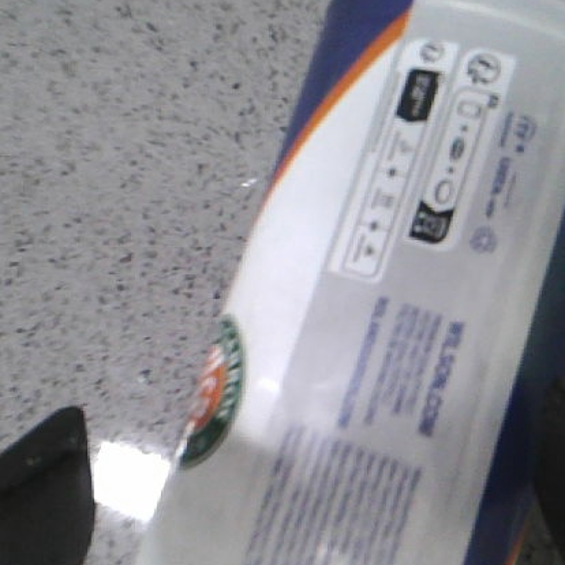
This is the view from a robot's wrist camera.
| the can near (404,313) left/right from fingers (cm) | right by 1.3 |
| the can near (404,313) depth (cm) | 10.0 |
